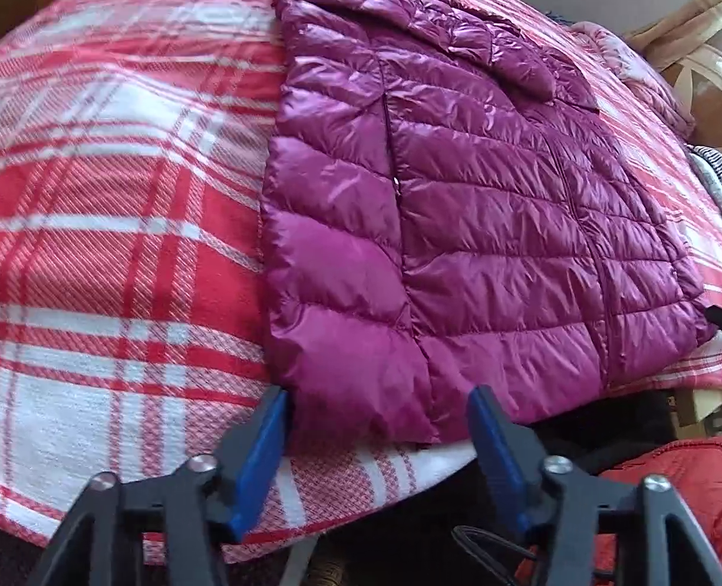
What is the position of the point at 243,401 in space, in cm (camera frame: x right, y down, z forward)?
(-4.1, 3.7, 11.7)

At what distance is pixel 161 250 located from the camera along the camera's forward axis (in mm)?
123

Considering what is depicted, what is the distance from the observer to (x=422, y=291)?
0.162 metres

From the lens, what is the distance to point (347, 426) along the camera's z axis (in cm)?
12.4

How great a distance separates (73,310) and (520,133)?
1.018 feet

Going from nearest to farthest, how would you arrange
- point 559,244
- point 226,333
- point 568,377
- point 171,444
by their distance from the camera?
point 171,444 → point 226,333 → point 568,377 → point 559,244

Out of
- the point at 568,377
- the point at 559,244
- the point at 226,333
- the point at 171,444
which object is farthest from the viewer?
the point at 559,244

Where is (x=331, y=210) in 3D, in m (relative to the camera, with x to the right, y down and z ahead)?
(-0.014, -0.038, 0.163)

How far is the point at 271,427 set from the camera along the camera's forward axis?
0.314 ft

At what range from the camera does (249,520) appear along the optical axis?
0.070m

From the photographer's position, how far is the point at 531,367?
0.534 ft

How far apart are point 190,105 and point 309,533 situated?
226 mm

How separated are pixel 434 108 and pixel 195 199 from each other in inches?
6.77

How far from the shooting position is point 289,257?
14.3 centimetres

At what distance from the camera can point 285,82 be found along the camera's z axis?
198 millimetres

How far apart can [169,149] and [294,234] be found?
78 mm

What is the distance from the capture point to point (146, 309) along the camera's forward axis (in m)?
0.113

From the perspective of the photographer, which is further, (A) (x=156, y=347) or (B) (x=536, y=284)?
(B) (x=536, y=284)

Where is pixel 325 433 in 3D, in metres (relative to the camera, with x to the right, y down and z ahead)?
(-0.013, 0.051, 0.124)

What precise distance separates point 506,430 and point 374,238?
0.105 meters

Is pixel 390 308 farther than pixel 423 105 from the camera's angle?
No

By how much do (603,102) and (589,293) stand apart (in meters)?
0.585

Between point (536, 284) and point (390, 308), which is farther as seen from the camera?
point (536, 284)
